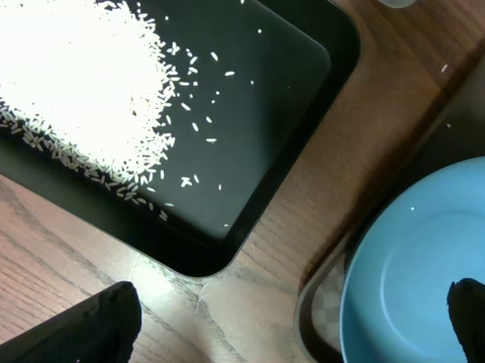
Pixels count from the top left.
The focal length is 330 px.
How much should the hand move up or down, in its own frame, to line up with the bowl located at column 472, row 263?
The gripper should go 9.6 cm down.

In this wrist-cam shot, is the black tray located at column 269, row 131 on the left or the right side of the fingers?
Left.

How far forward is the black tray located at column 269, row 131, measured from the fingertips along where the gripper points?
Approx. 15.3 cm.

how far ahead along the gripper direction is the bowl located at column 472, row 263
Looks like 13.0 cm.

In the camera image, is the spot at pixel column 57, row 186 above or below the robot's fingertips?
The spot at pixel column 57, row 186 appears above the robot's fingertips in the camera image.

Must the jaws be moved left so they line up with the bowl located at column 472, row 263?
No

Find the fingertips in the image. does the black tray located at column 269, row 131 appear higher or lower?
The black tray located at column 269, row 131 is higher in the image.

